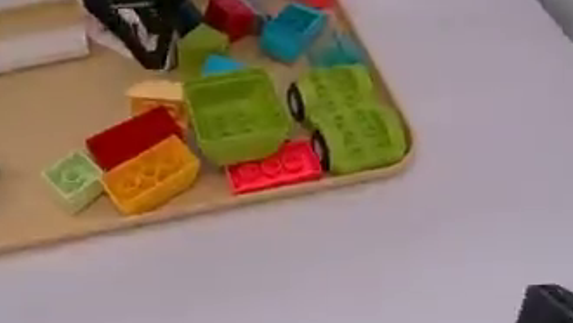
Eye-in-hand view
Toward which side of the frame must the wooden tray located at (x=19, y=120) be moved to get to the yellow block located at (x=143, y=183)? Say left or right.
Right.

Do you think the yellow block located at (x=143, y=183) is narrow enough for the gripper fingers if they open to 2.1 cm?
No.

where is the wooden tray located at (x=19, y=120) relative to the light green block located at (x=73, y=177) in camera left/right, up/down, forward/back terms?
Left: 5.5 cm / up: 3.5 cm / forward: 7.2 cm.

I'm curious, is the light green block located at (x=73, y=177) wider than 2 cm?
Yes.

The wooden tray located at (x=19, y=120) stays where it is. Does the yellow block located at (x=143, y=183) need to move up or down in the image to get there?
Up.

